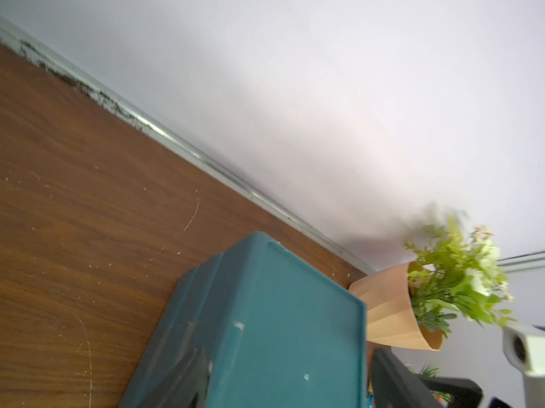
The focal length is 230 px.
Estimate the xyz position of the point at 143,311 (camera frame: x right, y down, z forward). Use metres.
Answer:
(-0.183, 0.146, 0.331)

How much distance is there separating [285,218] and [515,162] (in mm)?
445

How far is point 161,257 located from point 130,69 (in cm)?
27.2

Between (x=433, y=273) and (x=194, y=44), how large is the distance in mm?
610

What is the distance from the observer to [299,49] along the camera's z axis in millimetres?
305

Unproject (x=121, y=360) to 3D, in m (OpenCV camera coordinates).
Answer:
(-0.195, 0.191, 0.296)

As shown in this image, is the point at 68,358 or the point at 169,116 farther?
the point at 169,116

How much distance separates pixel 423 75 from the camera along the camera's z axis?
0.971ft

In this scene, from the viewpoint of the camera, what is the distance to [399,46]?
0.279 m

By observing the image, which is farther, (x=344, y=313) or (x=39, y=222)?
(x=39, y=222)

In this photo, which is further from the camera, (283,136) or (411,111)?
(283,136)

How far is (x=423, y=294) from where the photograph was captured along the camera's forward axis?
49.6cm

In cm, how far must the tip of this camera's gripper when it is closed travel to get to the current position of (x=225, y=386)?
9.8

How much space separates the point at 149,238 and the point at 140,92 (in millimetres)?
223

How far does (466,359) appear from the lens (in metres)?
0.539

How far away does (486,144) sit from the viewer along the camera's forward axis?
0.346 m

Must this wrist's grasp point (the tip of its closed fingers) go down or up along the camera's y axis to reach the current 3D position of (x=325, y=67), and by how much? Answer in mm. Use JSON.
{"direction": "up", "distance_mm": 227}

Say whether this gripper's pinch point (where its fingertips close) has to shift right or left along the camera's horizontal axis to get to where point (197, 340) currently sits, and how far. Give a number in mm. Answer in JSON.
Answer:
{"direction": "left", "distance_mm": 72}

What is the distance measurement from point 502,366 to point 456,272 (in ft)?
1.002

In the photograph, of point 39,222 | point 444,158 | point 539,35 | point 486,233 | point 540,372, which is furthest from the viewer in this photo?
point 486,233

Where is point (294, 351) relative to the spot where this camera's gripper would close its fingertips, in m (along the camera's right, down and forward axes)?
(0.014, 0.068, 0.108)

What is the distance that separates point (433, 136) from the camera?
35.6 cm

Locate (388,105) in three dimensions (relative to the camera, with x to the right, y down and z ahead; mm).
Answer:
(170, -134, 334)

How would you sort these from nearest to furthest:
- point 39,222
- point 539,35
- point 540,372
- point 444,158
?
point 540,372, point 539,35, point 39,222, point 444,158

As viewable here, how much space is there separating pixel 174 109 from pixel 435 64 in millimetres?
391

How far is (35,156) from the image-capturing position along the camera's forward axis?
33.1cm

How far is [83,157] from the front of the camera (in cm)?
36.6
